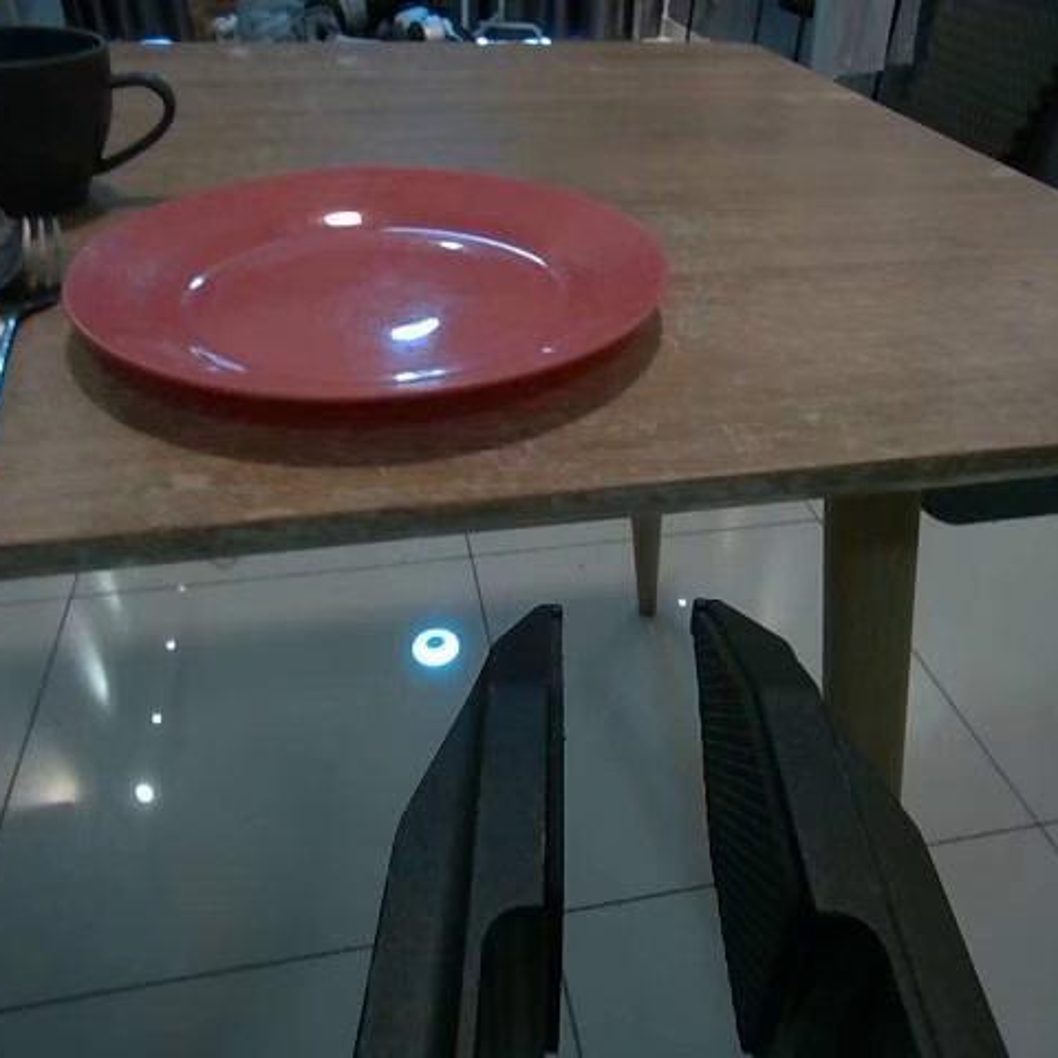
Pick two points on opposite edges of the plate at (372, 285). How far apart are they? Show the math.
Real size ≈ 20.8 cm
Opposite edges: (65, 285), (662, 285)
Apparent size = 662 - 65 = 597 px
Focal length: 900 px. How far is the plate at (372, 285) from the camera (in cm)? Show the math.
Distance = focal length · real size / apparent size = 900 · 20.8 / 597 = 31.4 cm
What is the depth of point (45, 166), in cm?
39.4
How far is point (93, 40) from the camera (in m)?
0.42
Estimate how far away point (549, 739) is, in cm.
7.9
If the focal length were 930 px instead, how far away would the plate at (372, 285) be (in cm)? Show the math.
Distance = focal length · real size / apparent size = 930 · 20.8 / 597 = 32.4 cm
